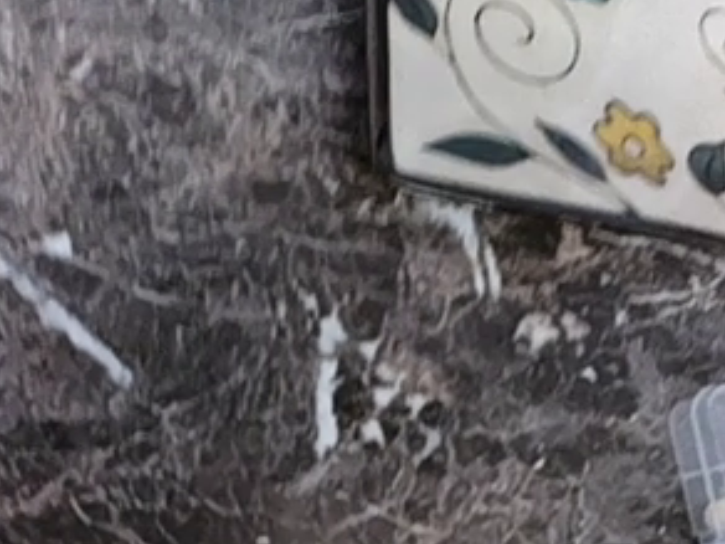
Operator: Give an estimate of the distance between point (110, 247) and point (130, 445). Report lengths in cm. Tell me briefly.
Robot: Straight line: 5.3 centimeters.
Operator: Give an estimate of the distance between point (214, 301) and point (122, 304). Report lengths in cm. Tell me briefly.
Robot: Straight line: 2.5 centimeters.
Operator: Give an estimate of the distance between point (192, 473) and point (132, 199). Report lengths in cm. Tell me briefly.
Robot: Straight line: 7.6 centimeters.
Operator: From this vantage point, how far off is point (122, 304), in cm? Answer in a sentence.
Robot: That's 22.0 centimeters.
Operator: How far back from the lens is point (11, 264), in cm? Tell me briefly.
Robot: About 21.2 centimeters.
